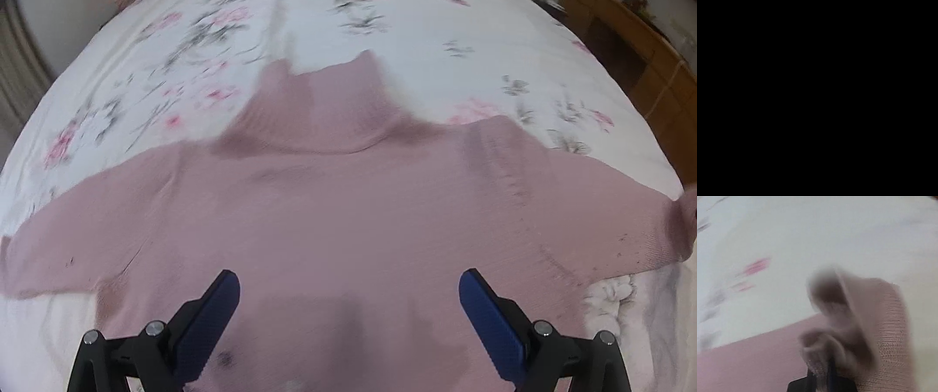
The picture puts pixel 880,339 at a depth of 5 inches.
In camera coordinates, the sleeve near 734,361 has a depth of 9 inches.
In this image, the depth of pixel 773,238 is roughly 12 inches.
